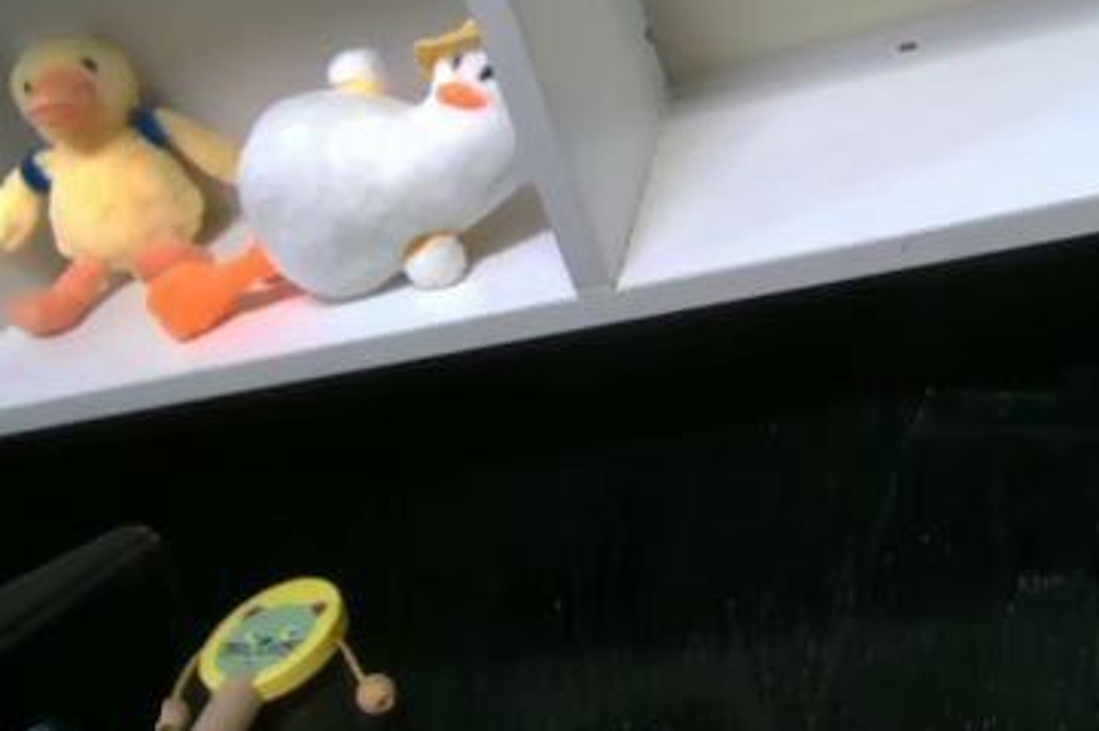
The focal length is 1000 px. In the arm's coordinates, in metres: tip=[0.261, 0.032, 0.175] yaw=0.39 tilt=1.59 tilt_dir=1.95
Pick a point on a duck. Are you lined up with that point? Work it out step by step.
Duck: at (95, 178)
Where the gripper would land if lowered straight down: below the image
Gap right in the image: about -0.274 m
Gap up in the image: about 0.330 m
Image right, in the arm's axes = (cos(yaw), sin(yaw)) = (cos(0.39), sin(0.39)) = (0.925, 0.380)
Image up, in the arm's axes = (-sin(yaw), cos(yaw)) = (-0.380, 0.925)
Move = gap right * image right + gap up * image up = -0.274 * (0.925, 0.380) + 0.330 * (-0.380, 0.925) = (-0.379, 0.201) m
Goal = tip + move = (0.261, 0.032) + (-0.379, 0.201) = (-0.118, 0.233) m
Distance to move = sqrt((-0.379)^2 + 0.201^2) = 0.429 m
Lined up (within 0.02 m)? 0.429 >= 0.02, so no
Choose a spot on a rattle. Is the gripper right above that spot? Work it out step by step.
Rattle: at (269, 644)
Where the gripper would land if lowered straight down: below the image
Gap right in the image: about -0.185 m
Gap up in the image: about 0.158 m
Image right, in the arm's axes = (cos(yaw), sin(yaw)) = (cos(0.39), sin(0.39)) = (0.925, 0.380)
Image up, in the arm's axes = (-sin(yaw), cos(yaw)) = (-0.380, 0.925)
Move = gap right * image right + gap up * image up = -0.185 * (0.925, 0.380) + 0.158 * (-0.380, 0.925) = (-0.231, 0.076) m
Goal = tip + move = (0.261, 0.032) + (-0.231, 0.076) = (0.030, 0.108) m
Distance to move = sqrt((-0.231)^2 + 0.076^2) = 0.243 m
Lined up (within 0.02 m)? 0.243 >= 0.02, so no
